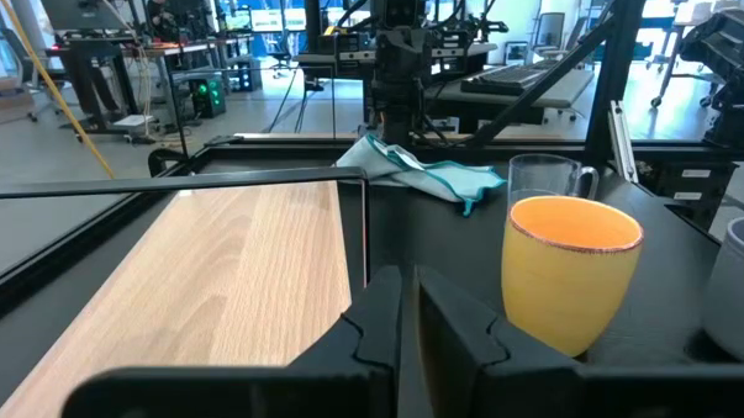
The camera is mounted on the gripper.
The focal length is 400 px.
**If the orange cup were pushed directly away from the centre of the photo, which way would it move in the image, right or left?**
right

**For the slowest grab of the board at [220, 276], should the gripper parked at the right or left edge of the picture be used?**
right

